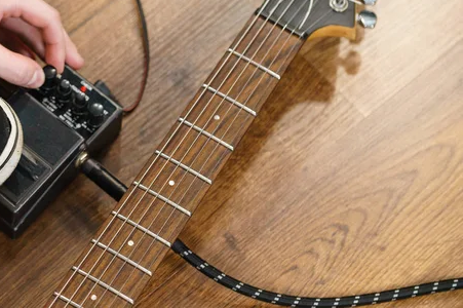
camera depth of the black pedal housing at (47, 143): 0.80 m
